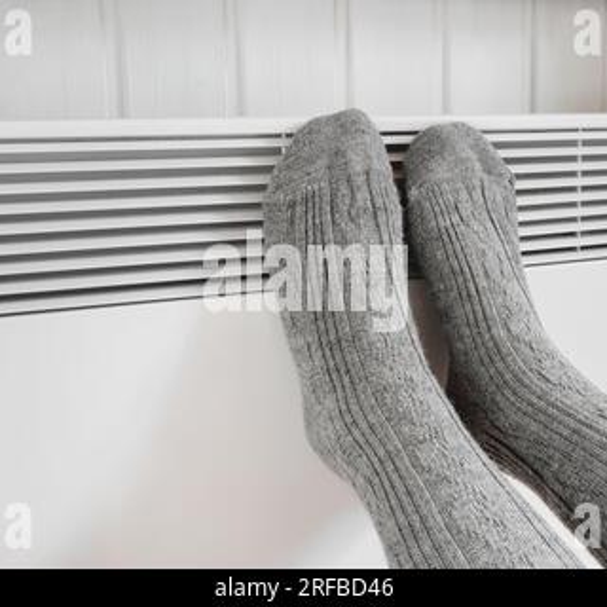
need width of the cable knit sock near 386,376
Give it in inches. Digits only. 3.5
